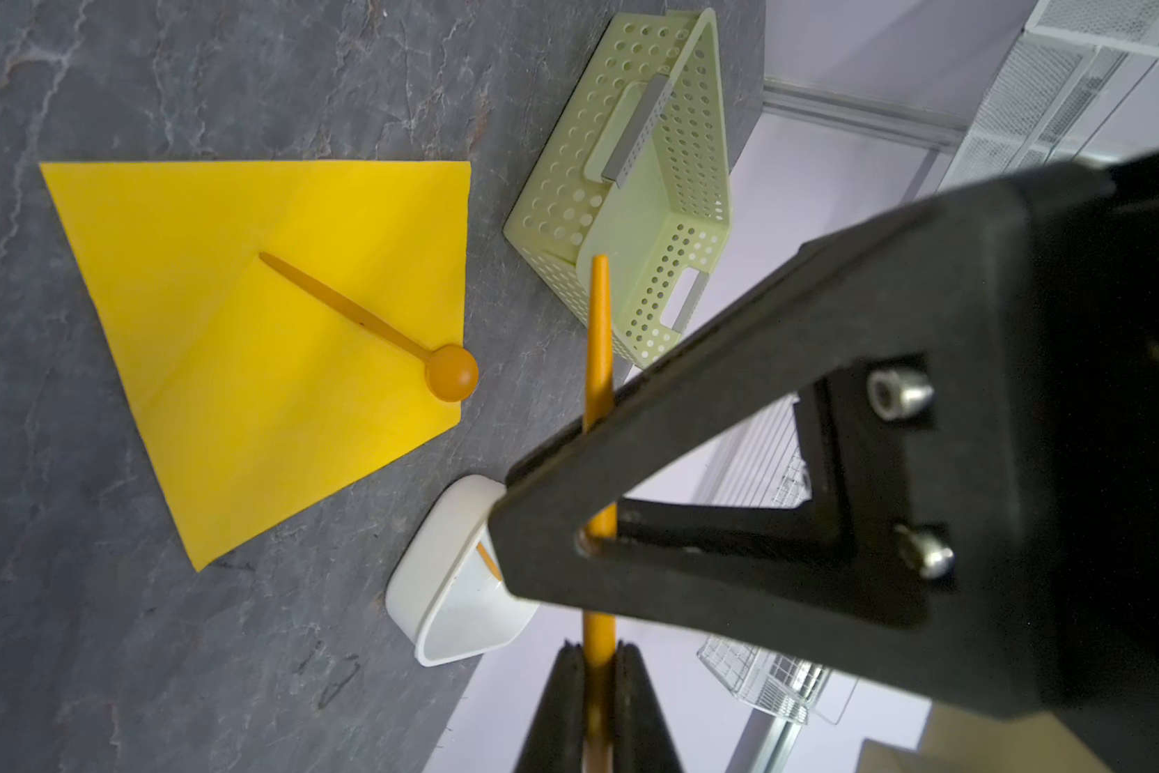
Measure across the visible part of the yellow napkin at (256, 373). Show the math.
True size ≈ 20.1 cm
Edge pixels: (255, 162), (258, 532)
Size in the image = √((258 − 255)² + (532 − 162)²) = 370 px
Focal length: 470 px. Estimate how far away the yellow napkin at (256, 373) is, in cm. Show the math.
Distance = focal length × true size ÷ size in the image = 470 × 20.1 ÷ 370 = 25.5 cm
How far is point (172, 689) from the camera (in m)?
0.289
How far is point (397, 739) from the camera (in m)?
0.568
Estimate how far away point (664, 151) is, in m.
0.513
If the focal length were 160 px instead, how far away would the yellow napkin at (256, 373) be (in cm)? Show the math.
Distance = focal length × true size ÷ size in the image = 160 × 20.1 ÷ 370 = 8.7 cm
